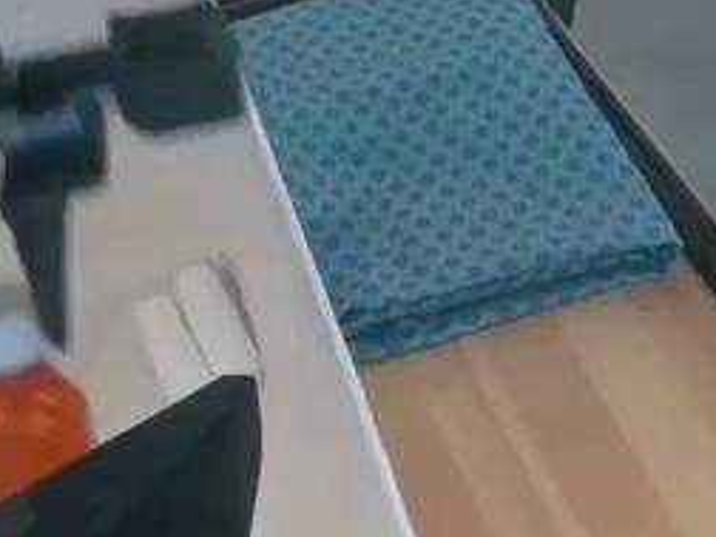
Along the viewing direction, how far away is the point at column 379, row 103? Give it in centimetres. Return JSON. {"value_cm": 60.3}
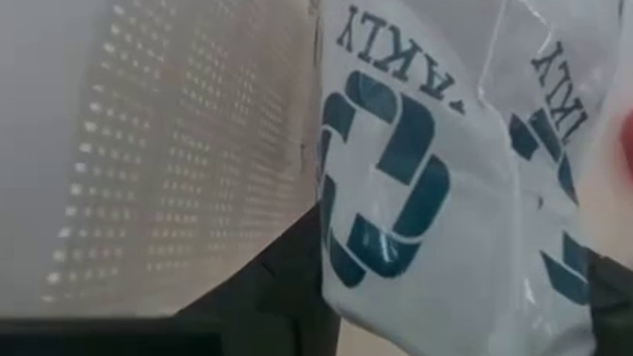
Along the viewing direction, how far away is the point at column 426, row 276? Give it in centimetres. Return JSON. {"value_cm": 7.1}
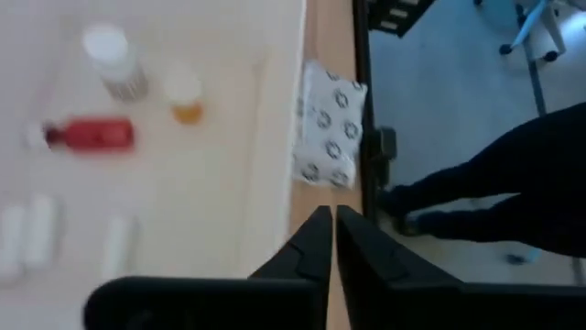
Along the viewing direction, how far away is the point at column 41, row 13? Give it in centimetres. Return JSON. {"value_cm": 35.5}
